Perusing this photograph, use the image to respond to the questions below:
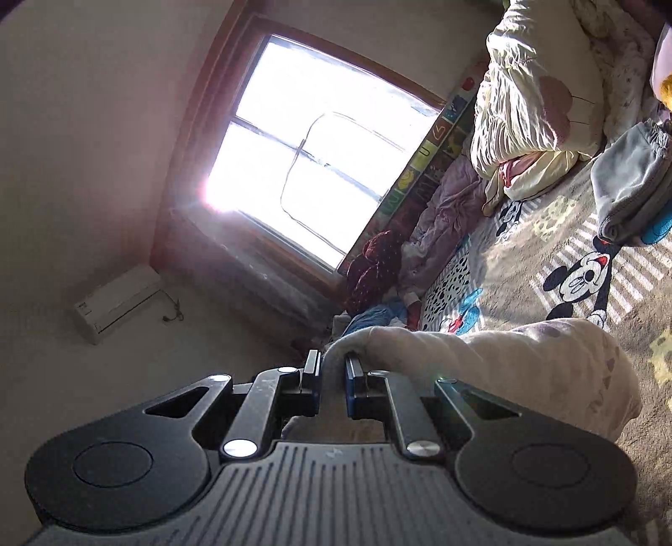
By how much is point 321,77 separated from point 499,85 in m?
1.28

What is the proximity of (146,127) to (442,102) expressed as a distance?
1872 millimetres

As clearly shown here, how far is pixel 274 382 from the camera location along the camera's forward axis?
8.9 cm

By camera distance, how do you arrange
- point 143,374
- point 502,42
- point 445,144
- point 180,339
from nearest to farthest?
point 502,42 < point 445,144 < point 143,374 < point 180,339

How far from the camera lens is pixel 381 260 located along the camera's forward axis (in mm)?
1522

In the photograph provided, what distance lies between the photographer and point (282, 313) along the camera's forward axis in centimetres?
239.5

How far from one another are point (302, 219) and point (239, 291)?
2.717 ft

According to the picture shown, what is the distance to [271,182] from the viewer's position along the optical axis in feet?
6.91

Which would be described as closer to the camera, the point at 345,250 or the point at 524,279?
the point at 524,279

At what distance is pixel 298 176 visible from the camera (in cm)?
199.6

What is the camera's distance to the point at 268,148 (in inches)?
78.67

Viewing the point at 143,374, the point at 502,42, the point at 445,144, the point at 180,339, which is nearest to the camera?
the point at 502,42

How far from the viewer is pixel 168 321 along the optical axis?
2.37 m

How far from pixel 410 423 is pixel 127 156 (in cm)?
228.9

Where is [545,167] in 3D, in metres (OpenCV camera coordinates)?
(0.618, -0.337, 0.706)

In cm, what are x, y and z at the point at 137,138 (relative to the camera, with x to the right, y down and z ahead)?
(-130.3, -97.2, 163.7)

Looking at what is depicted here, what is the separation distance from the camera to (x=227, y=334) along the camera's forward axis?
251.7 cm

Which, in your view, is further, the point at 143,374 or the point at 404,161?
the point at 143,374

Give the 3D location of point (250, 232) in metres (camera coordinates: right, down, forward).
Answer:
(-0.613, -0.387, 2.289)

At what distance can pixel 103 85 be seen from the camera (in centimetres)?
109.7

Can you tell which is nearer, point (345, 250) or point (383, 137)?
point (383, 137)

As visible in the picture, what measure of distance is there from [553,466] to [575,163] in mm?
888

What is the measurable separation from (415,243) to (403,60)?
1078 millimetres
